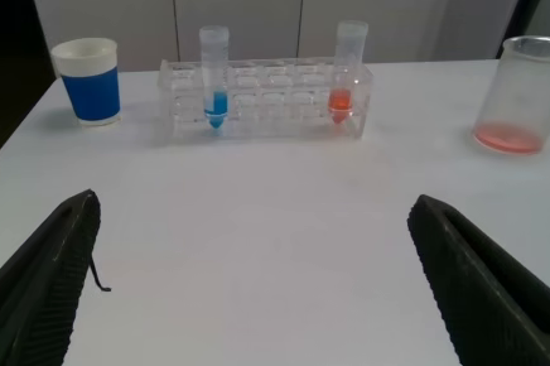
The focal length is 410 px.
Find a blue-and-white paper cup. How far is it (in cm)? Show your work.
Pixel: (85, 75)
Opposite edges: (83, 38), (87, 124)
Size in the image = sqrt((87 - 83)^2 + (124 - 38)^2) = 86 px
Physical size: about 10.7 cm
Distance = focal length * physical size / size in the image = 410 * 10.7 / 86 = 51.0 cm
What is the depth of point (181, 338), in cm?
28.4
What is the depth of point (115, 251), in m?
0.351
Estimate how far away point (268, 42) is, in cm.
134.2
